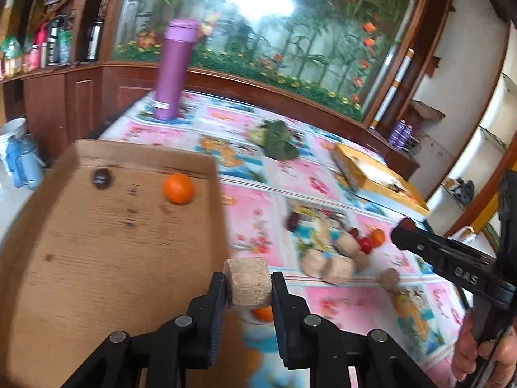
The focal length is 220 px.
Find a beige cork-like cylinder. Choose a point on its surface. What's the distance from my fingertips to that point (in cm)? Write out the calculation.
Where the fingertips would meet: pixel (247, 277), depth ≈ 13.1 cm
Beige cork-like cylinder: pixel (247, 283), depth ≈ 10.4 cm
Ahead = object depth - fingertip depth = 10.4 - 13.1 = -2.7 cm
Right of the fingertips ≈ 0.0 cm
Down from the fingertips ≈ -0.4 cm
Distance = sqrt(ahead^2 + right^2 + down^2) = sqrt((-2.7)^2 + 0.0^2 + (-0.4)^2) = 2.7 cm
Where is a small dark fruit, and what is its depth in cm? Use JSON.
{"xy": [101, 178], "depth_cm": 21.5}
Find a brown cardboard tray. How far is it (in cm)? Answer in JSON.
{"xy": [80, 266], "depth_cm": 15.7}
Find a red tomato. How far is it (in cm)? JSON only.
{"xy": [366, 244], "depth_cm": 28.1}
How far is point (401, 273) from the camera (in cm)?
30.1
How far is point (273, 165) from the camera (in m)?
0.395
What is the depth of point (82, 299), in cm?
13.8
